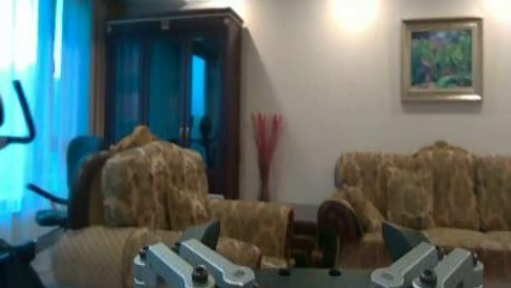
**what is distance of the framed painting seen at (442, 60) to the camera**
Approximately 354.5 centimeters

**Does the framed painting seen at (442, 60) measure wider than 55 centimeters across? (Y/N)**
Y

